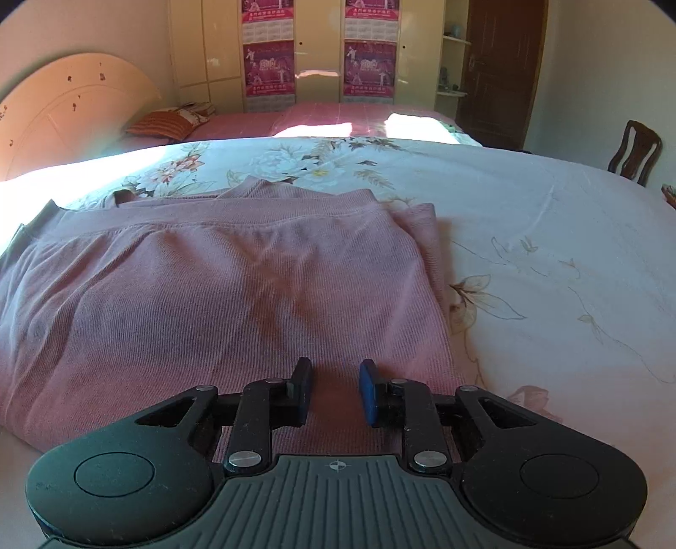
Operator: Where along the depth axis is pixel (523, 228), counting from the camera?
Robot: 26.0 cm
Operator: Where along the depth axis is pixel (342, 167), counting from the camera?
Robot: 34.4 cm
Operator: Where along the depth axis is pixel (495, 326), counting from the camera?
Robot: 18.4 cm
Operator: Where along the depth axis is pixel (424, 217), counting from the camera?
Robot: 24.3 cm
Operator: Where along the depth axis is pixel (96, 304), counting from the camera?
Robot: 15.7 cm
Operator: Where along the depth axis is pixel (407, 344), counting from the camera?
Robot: 16.6 cm
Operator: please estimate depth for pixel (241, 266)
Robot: 18.9 cm
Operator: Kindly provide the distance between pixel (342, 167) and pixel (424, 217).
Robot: 14.6 cm
